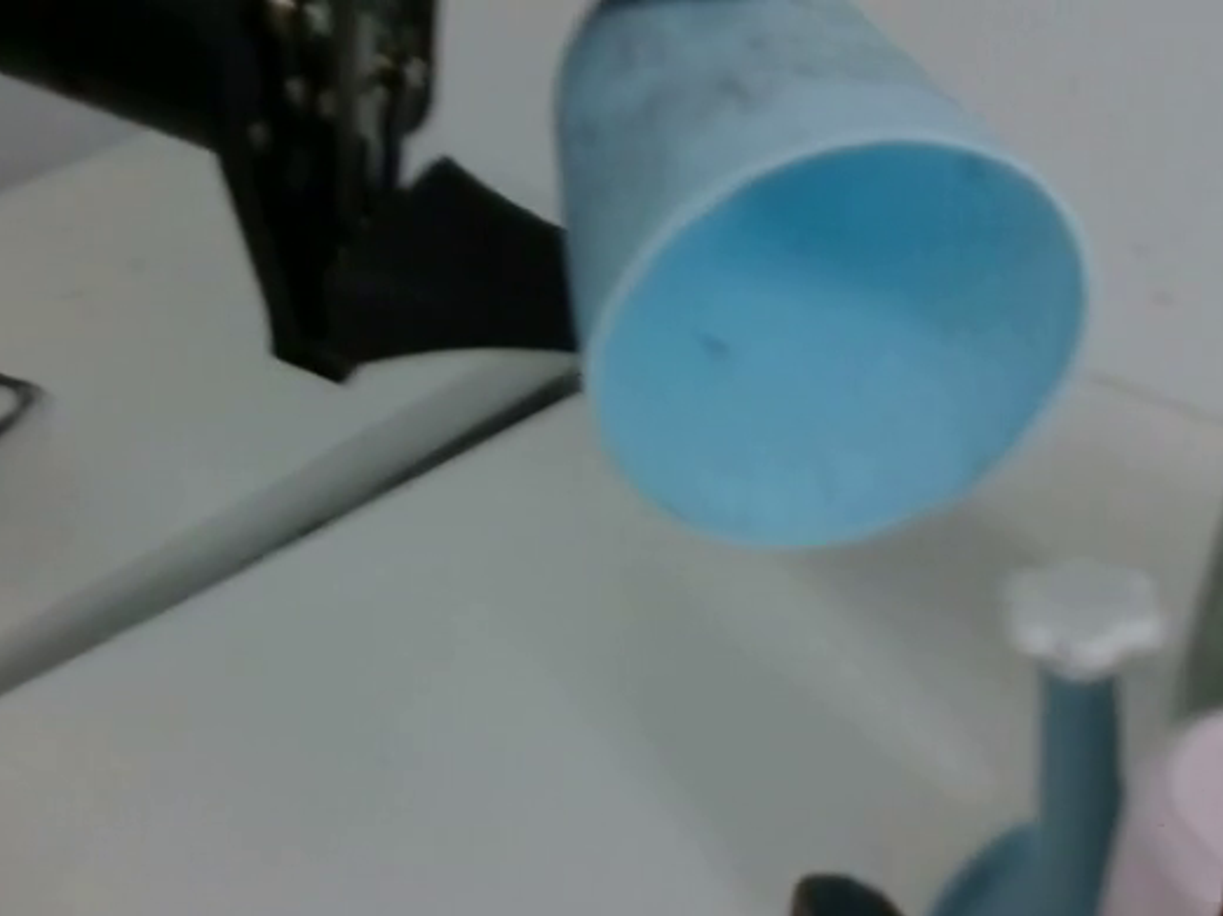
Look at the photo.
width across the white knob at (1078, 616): 3.4 cm
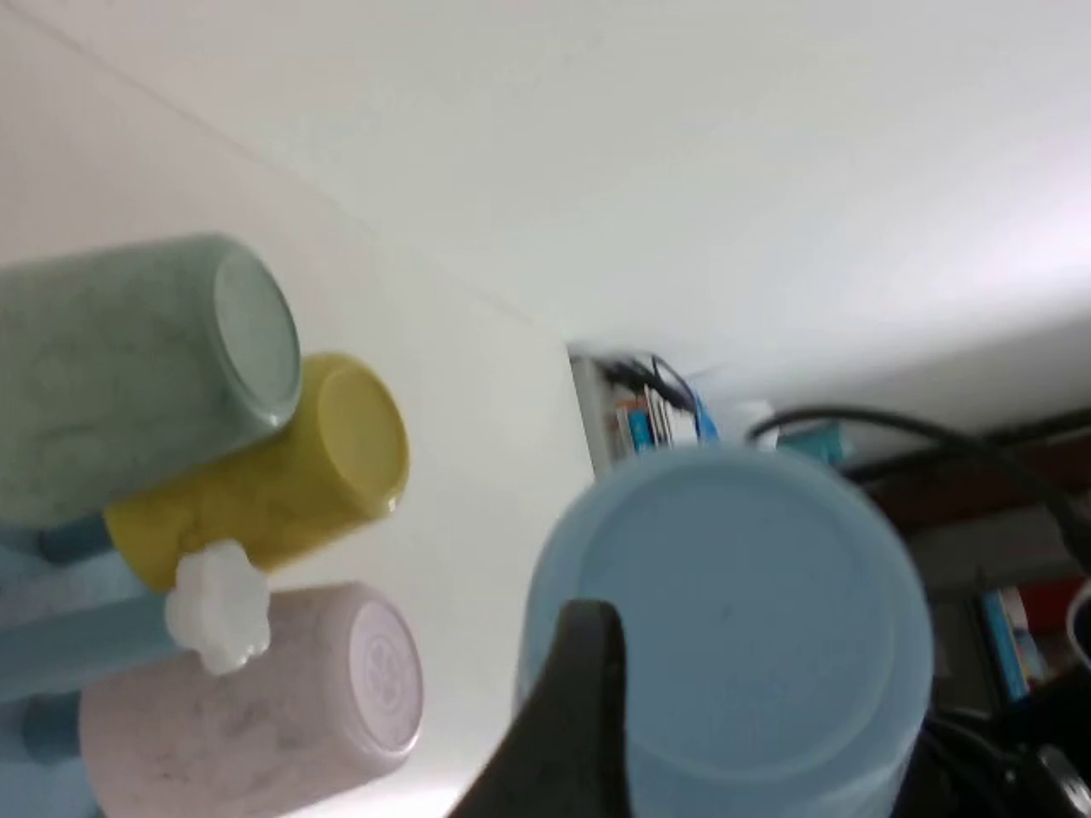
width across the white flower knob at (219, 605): 2.8 cm
